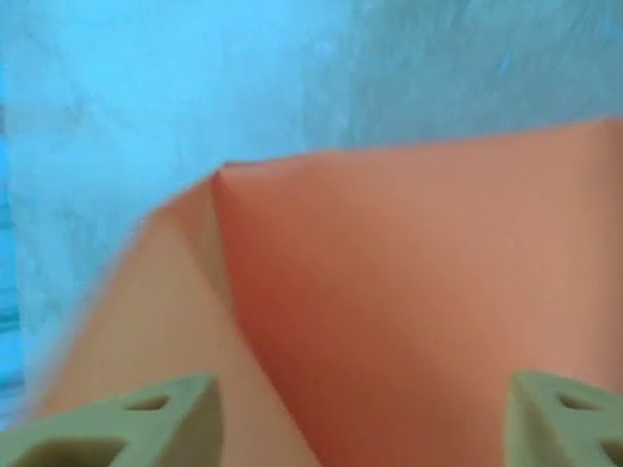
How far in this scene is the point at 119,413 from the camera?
0.267 ft

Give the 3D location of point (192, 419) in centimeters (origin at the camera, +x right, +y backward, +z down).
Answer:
(-1.5, -8.4, 2.4)

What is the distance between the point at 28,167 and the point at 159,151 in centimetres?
27.2

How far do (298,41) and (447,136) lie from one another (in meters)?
0.10

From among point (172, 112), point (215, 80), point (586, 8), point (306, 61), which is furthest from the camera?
point (172, 112)

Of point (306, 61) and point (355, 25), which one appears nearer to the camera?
point (355, 25)

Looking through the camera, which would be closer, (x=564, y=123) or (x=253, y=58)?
(x=564, y=123)

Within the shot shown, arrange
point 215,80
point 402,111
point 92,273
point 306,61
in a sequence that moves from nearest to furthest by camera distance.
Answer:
point 402,111 → point 306,61 → point 215,80 → point 92,273

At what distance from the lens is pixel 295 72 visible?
0.959ft

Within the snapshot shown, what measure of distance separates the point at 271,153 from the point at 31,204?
1.300 feet

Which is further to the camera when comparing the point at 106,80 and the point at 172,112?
the point at 106,80

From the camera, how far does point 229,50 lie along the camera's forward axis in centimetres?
33.2

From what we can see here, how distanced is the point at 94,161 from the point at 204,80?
176 mm

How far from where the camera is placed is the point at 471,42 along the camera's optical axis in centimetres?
21.4

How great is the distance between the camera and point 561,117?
19.3cm

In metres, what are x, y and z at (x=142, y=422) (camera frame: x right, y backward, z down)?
(-0.020, -0.079, 0.023)

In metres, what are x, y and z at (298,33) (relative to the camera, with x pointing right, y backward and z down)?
(-0.006, -0.287, -0.095)

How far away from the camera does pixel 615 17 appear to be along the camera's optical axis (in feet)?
0.57

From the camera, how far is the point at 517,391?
0.09m

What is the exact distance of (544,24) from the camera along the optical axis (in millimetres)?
192

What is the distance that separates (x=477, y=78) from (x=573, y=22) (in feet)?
0.13

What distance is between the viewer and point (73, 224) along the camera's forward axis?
536 mm

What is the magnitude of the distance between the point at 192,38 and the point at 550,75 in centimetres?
23.2
